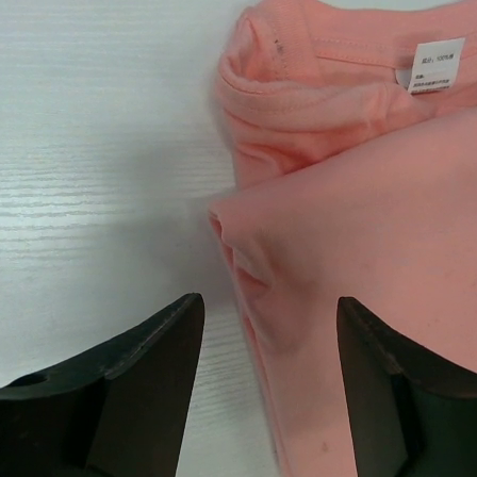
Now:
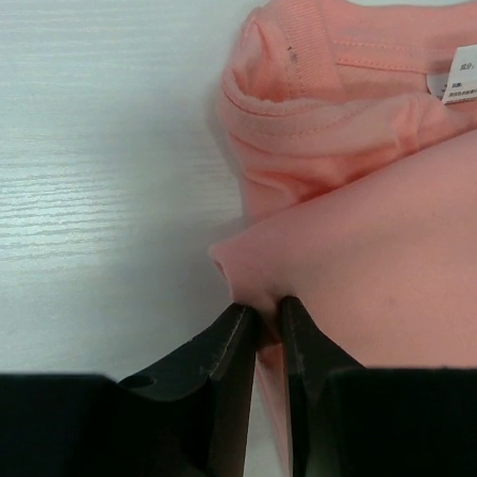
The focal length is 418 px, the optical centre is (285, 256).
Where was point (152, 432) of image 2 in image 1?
on the gripper
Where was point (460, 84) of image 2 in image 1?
[422, 76]
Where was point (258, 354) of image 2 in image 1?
[246, 303]
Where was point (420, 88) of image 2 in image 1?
[388, 79]
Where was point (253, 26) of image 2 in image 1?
[246, 21]
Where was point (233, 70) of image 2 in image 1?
[228, 57]
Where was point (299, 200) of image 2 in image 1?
[284, 172]
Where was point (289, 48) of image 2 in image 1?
[275, 41]
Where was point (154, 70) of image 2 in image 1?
[160, 58]
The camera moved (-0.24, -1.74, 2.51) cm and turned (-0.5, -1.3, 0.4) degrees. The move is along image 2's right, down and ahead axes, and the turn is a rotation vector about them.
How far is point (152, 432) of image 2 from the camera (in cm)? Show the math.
Same point in image 1: it moves with the camera, so can't triangulate
Depth ≈ 4.1 cm
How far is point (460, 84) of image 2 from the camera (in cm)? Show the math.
Same point in image 1: (422, 76)
Lens distortion: small
Without the rotation = (422, 76) rotated by (0.5, 1.3, -0.4) degrees = (432, 69)
Shift in x = 432 − 460 = -28 px
Pixels from centre = 432 − 285 = 147 px
Depth = (focal length × move right − pixels from centre × move ahead) ÷ shift = (418 × (-0.24) − 147 × 2.51) ÷ (-28) = (-100.32 − 368.97) ÷ (-28) = -469.29 ÷ (-28) = 16.8 cm
